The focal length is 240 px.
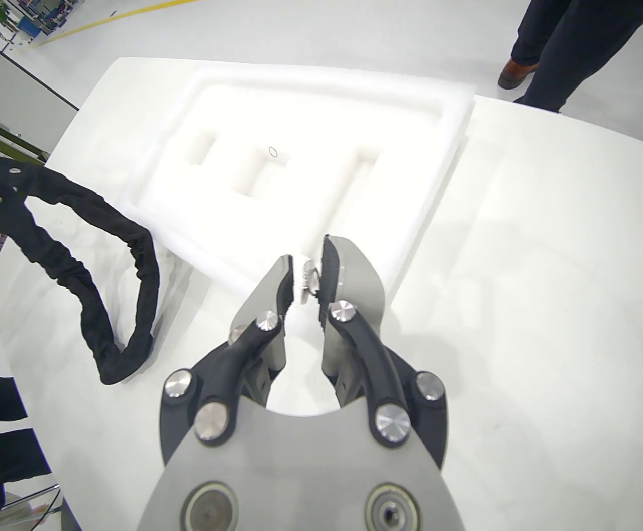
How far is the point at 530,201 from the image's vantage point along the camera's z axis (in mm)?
158

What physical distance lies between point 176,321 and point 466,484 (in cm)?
27.2

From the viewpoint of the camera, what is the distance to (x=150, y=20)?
227.1 centimetres

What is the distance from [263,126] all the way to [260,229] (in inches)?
4.28

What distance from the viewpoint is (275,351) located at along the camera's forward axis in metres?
0.083

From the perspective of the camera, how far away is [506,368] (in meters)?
0.143

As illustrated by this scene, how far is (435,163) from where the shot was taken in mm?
156

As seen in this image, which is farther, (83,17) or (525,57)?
(83,17)

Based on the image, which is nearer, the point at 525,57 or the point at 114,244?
the point at 114,244

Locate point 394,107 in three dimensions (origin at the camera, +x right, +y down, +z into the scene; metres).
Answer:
(0.066, -0.118, 0.178)

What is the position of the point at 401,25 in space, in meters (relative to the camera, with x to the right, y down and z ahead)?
(0.461, -1.149, 1.074)

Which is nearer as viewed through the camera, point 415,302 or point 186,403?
point 186,403

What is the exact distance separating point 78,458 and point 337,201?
0.402m

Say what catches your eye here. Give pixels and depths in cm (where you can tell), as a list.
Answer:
- small metal key [308, 286]
- small ring [272, 151]
- white foam tray [312, 91]: 21.3 cm

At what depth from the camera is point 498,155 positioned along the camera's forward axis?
0.567 ft

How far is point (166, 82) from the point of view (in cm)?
37.9

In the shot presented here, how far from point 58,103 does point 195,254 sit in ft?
6.964

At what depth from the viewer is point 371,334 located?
7.4 cm
